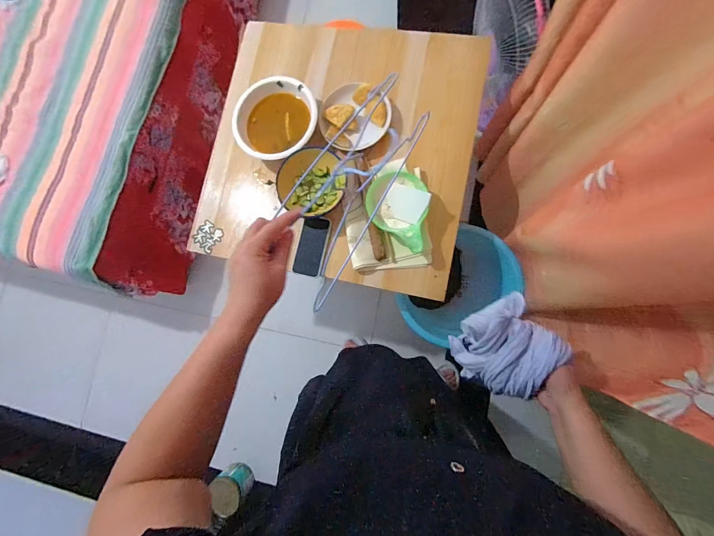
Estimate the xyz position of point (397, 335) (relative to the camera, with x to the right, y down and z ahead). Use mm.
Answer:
(162, 272, 1296)

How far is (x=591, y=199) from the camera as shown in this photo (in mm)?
441

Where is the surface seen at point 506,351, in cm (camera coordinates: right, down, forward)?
(21.8, 12.2, 47.0)

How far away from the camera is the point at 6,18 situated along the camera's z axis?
109.6cm

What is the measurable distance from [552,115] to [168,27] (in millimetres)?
1225

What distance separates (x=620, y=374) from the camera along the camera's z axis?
0.497 meters

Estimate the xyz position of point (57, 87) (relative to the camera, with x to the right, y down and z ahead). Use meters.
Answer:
(-0.991, -0.597, 1.068)

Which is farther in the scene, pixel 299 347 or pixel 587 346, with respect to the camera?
pixel 299 347

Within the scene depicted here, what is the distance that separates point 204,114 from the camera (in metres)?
1.287

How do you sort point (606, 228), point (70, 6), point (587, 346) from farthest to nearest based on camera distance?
point (70, 6) > point (587, 346) > point (606, 228)

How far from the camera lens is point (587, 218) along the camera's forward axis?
0.455 m

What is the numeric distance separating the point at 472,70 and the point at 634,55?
40.3cm

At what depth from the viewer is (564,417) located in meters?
0.426

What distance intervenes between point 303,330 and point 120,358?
34.93 inches

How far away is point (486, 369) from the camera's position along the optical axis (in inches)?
19.36

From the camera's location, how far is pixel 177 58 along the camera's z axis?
113.9cm

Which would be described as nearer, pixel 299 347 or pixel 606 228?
pixel 606 228

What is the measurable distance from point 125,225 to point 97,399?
89.2cm

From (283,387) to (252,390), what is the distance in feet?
0.391

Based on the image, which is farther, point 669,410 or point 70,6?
point 70,6

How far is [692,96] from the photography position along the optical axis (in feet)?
1.522

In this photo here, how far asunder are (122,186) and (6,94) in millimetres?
502

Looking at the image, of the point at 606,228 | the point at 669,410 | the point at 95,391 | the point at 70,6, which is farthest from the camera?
the point at 95,391
